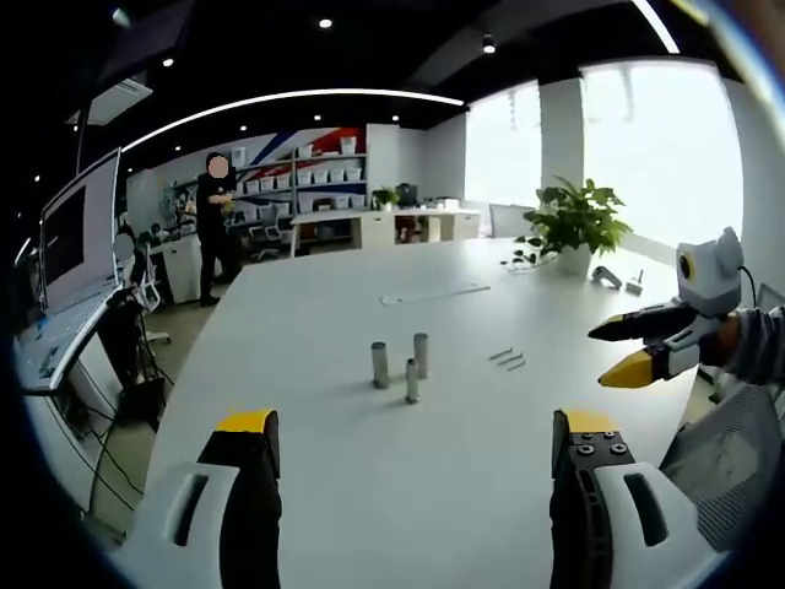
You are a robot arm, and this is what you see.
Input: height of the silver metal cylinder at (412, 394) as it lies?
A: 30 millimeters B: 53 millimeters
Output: B
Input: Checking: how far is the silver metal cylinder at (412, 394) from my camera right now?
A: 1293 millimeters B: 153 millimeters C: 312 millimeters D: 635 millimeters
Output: C
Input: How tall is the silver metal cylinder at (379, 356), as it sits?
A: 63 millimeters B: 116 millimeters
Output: A
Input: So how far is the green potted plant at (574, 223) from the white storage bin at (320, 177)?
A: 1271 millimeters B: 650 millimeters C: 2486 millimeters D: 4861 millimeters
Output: D
